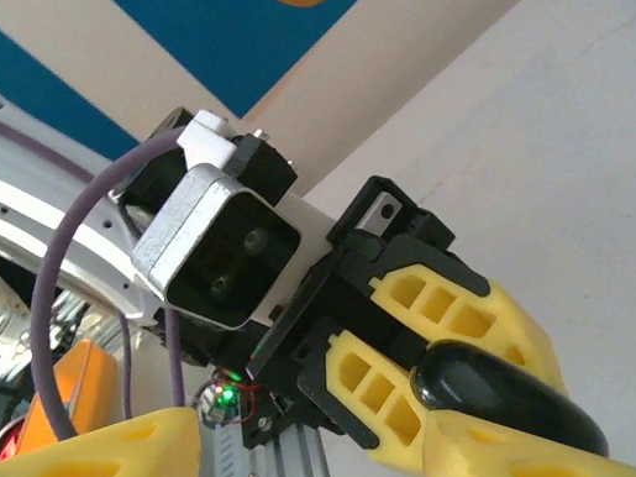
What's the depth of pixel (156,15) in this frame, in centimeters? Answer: Approximately 61.6 cm
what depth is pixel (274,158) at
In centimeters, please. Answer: Approximately 15.9 cm
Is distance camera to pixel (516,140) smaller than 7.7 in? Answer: No
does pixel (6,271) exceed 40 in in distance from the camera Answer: No
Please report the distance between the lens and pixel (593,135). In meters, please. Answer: Approximately 0.416 m
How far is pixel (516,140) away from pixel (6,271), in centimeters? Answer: Approximately 68.3 cm
